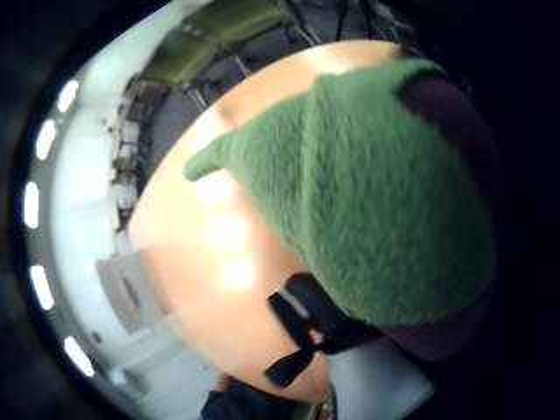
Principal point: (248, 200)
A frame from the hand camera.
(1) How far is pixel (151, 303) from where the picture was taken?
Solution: Approx. 28.9 centimeters.
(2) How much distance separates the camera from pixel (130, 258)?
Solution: Approx. 29.5 centimeters.
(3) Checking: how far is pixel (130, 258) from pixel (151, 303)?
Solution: Approx. 15.6 centimeters.
